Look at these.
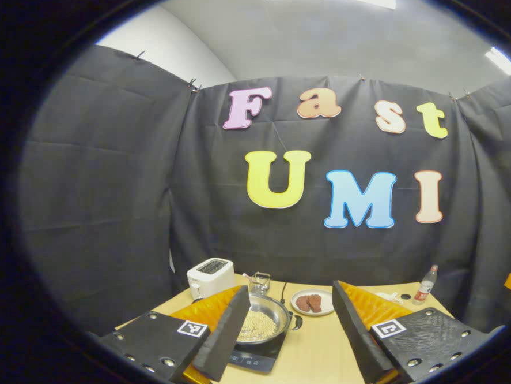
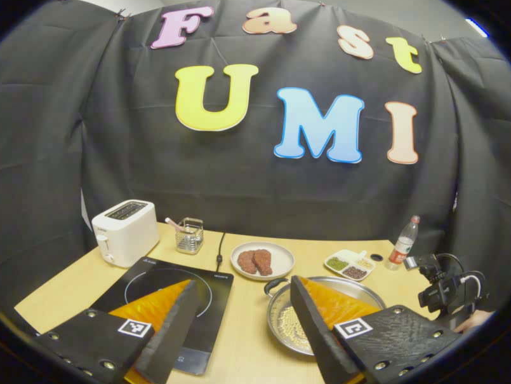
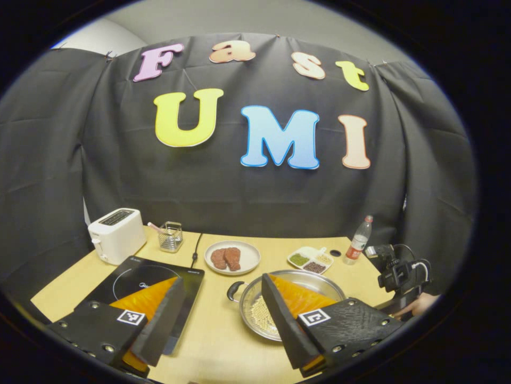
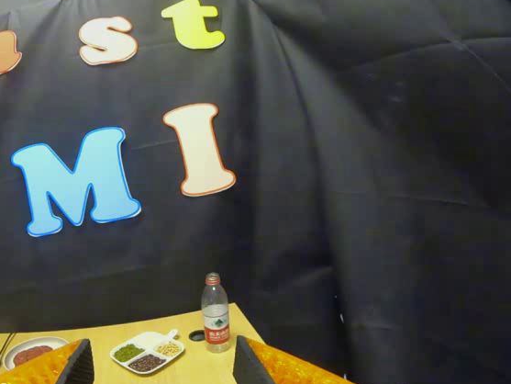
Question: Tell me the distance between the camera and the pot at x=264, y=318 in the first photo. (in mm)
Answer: It's about 507 mm away.

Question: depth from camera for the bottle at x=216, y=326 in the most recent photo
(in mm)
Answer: It's 586 mm away.

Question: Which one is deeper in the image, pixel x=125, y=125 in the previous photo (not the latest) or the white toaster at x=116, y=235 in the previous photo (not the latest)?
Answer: My answer is pixel x=125, y=125 in the previous photo (not the latest).

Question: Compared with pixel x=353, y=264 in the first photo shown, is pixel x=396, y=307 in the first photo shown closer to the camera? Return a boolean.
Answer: True

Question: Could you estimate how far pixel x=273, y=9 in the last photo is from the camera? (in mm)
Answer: Roughly 928 mm from the viewpoint.

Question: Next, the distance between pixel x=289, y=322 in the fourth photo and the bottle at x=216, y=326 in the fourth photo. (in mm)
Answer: approx 407 mm

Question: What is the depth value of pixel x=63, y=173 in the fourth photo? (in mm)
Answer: About 715 mm from the camera.

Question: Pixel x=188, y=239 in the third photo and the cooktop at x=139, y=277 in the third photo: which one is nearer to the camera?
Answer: Closer: the cooktop at x=139, y=277 in the third photo

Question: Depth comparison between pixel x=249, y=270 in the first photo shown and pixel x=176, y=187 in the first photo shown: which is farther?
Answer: Pixel x=176, y=187 in the first photo shown is the more distant one.

